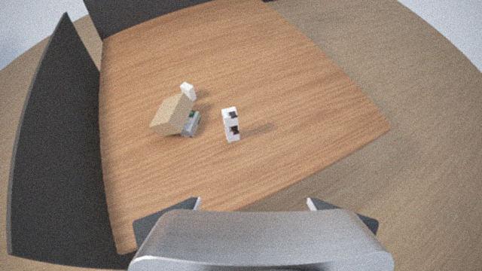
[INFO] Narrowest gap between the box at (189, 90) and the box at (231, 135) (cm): 16cm
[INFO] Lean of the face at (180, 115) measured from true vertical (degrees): 31°
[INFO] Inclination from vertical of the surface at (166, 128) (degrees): 0°
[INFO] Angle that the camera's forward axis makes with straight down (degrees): 32°
